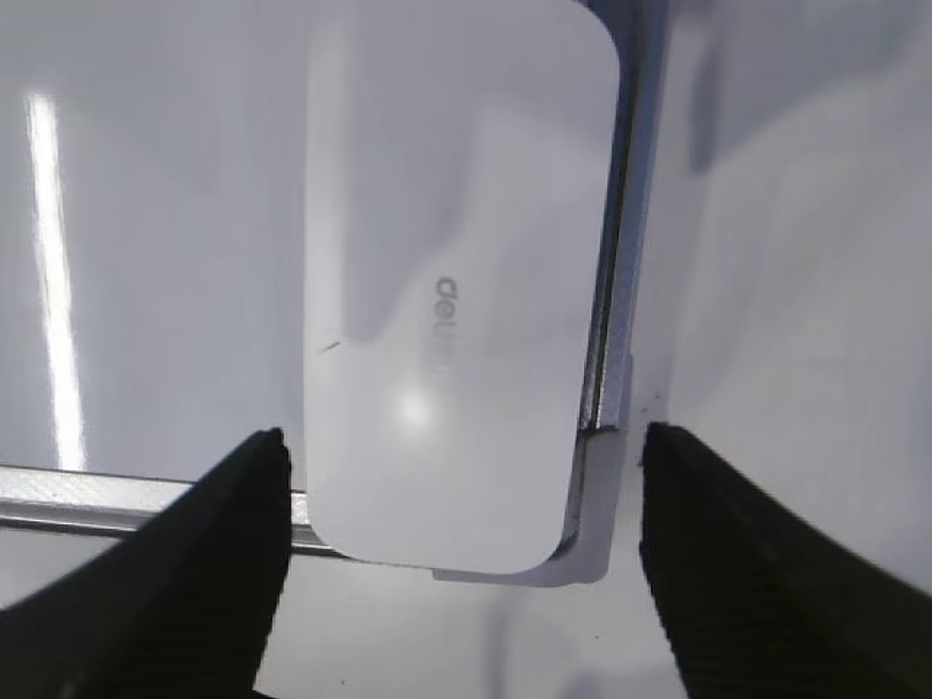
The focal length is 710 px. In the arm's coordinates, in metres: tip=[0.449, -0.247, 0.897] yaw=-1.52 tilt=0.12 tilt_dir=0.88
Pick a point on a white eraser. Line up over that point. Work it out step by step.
White eraser: at (453, 278)
Spot straight below the gripper: (474, 382)
Offset right in the picture ≈ -0.005 m
Offset up in the picture ≈ 0.023 m
Picture right, in the arm's axes = (cos(yaw), sin(yaw)) = (cos(-1.52), sin(-1.52)) = (0.051, -0.999)
Picture up, in the arm's axes = (-sin(yaw), cos(yaw)) = (0.999, 0.051)
Move = offset right × picture right + offset up × picture up = -0.005 × (0.051, -0.999) + 0.023 × (0.999, 0.051) = (0.023, 0.006) m
Goal = tip + move = (0.449, -0.247) + (0.023, 0.006) = (0.472, -0.241) m
Length of the move = √(0.023² + 0.006²) = 0.024 m
Already lined up (within 0.02 m)? 0.024 ≥ 0.02, so no
